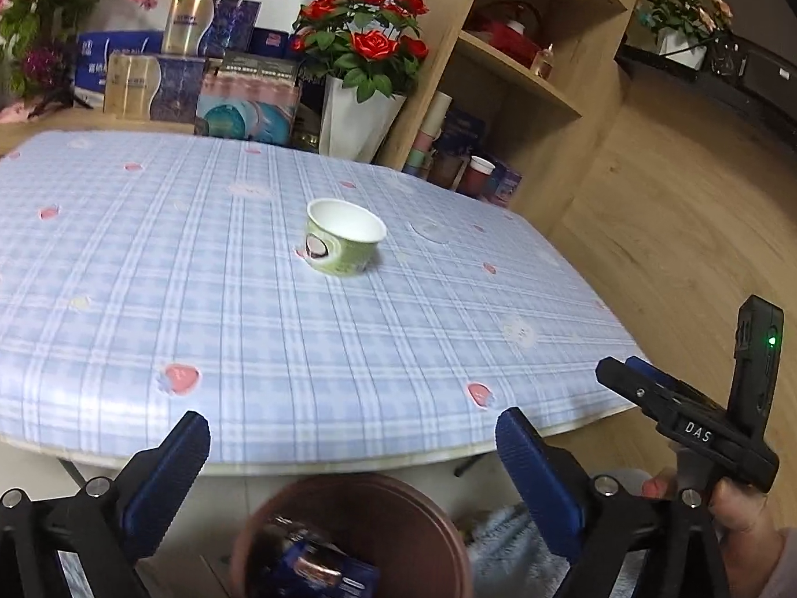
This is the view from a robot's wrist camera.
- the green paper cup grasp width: 3.0 in
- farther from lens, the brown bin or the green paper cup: The brown bin
